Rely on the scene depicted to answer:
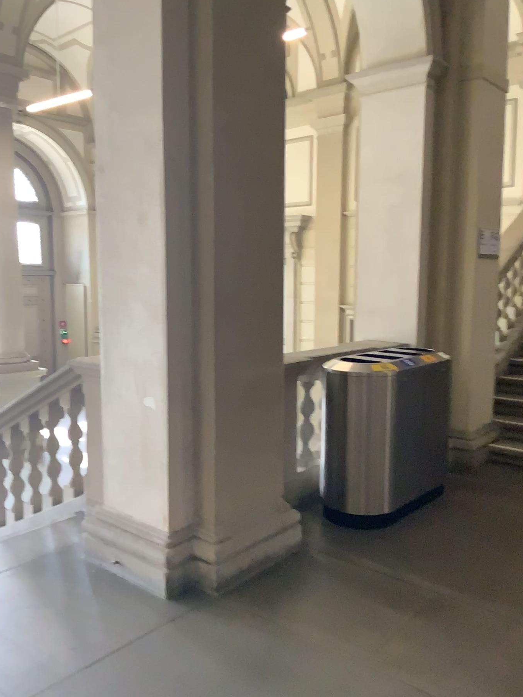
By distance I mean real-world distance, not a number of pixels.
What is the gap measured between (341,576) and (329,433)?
1.09 m

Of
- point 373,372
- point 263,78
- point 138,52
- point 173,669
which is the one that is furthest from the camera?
point 373,372

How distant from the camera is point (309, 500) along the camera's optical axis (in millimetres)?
4324

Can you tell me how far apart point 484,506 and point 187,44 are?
11.2 ft

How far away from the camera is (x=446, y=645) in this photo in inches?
103

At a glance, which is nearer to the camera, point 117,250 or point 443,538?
point 117,250

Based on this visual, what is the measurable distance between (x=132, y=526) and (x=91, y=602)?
43 cm

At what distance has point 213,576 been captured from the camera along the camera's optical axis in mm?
3062

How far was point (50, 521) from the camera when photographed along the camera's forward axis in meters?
3.93

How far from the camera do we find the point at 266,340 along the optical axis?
10.7ft

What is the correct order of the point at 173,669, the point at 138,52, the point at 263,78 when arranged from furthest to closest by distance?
the point at 263,78 > the point at 138,52 > the point at 173,669

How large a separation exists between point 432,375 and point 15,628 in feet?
9.10

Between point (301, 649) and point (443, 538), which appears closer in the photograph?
point (301, 649)

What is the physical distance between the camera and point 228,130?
3.03 meters

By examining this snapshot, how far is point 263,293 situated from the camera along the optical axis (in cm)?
322

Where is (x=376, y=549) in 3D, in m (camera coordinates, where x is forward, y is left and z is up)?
(3.54, -0.66, -1.15)

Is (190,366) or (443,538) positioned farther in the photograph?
(443,538)

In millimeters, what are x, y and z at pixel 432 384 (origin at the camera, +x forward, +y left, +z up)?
(4099, -1130, -236)

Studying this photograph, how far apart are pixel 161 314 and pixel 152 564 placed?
1243mm

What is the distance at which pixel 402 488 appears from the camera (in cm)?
398

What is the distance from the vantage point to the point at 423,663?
250 cm

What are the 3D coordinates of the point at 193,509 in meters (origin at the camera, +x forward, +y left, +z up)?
(3.22, 0.35, -0.83)

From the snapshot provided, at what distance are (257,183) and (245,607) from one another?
6.82ft
